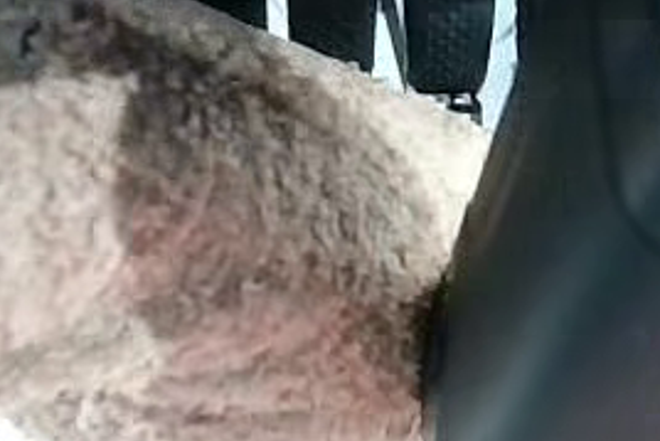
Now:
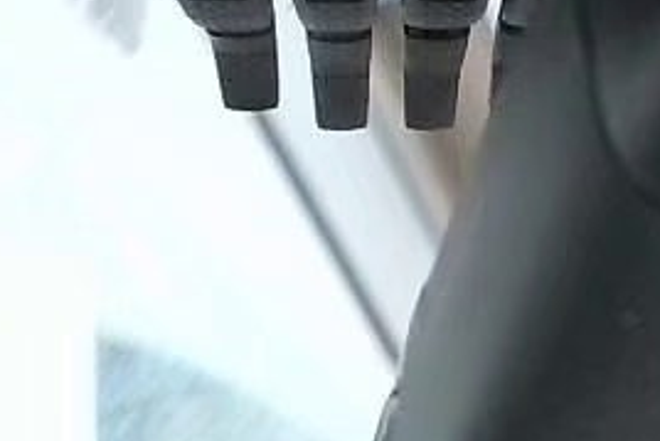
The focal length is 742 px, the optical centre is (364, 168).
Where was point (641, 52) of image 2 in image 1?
on the gripper
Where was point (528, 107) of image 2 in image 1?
on the gripper
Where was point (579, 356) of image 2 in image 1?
on the gripper
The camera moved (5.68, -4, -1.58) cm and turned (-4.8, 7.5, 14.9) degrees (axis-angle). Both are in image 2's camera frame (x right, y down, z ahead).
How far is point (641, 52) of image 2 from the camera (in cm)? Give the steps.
In image 1: it moves with the camera, so can't triangulate
Depth by eye ≈ 5.3 cm
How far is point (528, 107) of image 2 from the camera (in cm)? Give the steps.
In image 1: it moves with the camera, so can't triangulate
Depth by eye ≈ 6.5 cm
